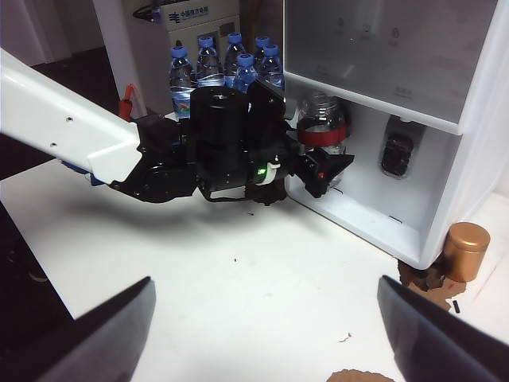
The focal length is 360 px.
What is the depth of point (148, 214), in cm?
60.8
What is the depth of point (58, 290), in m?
0.499
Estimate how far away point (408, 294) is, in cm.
8.9
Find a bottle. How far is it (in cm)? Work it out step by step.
Position in the image: (209, 71)
Endpoints: (197, 61), (219, 61)
Apparent span = 219 - 197 = 22 px
True span ≈ 5.2 cm
Depth = focal length * true span / apparent span = 360 * 5.2 / 22 = 85.1 cm
